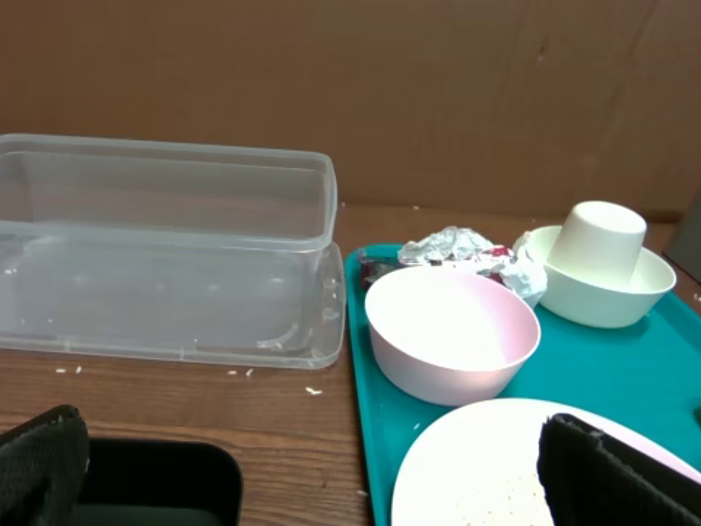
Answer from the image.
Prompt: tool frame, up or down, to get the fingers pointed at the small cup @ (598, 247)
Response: down

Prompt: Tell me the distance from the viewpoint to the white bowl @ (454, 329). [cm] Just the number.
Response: 37.2

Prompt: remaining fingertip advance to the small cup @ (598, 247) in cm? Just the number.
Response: 28.1

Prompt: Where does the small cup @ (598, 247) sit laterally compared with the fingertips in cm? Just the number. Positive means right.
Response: 23.0

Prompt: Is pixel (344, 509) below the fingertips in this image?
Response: yes

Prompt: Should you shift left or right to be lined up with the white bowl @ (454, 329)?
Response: right

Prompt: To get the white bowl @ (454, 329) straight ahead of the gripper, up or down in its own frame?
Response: down

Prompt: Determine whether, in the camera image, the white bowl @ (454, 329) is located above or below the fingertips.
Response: above

